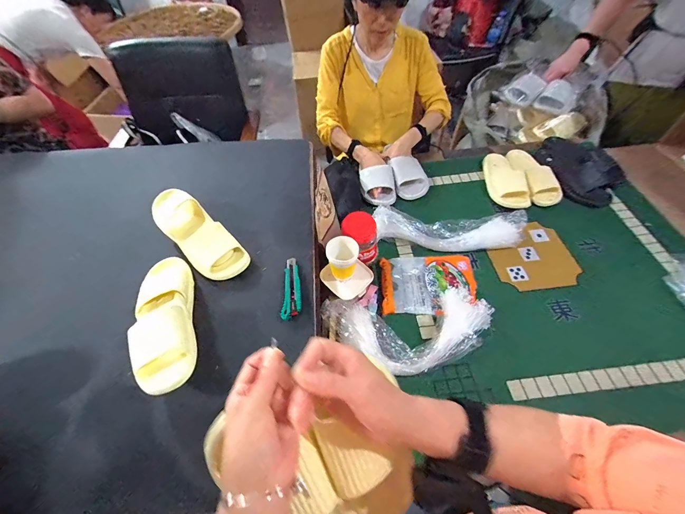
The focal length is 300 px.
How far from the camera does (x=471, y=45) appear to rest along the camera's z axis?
198.6cm

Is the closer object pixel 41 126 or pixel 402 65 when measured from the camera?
pixel 402 65

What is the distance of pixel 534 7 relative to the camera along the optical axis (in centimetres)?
195.1

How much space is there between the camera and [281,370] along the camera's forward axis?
0.27 m

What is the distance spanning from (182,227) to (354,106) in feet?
2.38

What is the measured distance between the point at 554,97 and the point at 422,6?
133.0cm

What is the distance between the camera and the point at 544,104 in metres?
1.10

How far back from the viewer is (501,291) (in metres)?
0.79

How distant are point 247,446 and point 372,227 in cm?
60.8

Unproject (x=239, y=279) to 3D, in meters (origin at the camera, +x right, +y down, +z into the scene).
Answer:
(-0.239, 0.052, 0.696)

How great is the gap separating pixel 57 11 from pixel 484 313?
2.34 metres

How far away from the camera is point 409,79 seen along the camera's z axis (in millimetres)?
1035

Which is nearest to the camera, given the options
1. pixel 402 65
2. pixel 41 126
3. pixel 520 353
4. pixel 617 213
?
pixel 520 353

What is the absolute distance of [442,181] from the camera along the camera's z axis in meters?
1.01

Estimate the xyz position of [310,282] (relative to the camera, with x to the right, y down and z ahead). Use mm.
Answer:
(-73, 59, 691)

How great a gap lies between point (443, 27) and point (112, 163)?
87.27 inches

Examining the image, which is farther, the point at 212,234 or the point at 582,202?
the point at 582,202

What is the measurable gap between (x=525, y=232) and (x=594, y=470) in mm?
698

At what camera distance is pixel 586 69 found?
115.8cm

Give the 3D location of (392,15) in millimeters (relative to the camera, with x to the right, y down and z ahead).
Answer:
(155, -742, 924)

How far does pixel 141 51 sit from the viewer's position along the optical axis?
120.7 cm

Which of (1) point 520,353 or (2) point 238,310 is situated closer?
(2) point 238,310

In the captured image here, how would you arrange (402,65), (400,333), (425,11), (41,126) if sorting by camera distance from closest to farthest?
(400,333), (402,65), (41,126), (425,11)
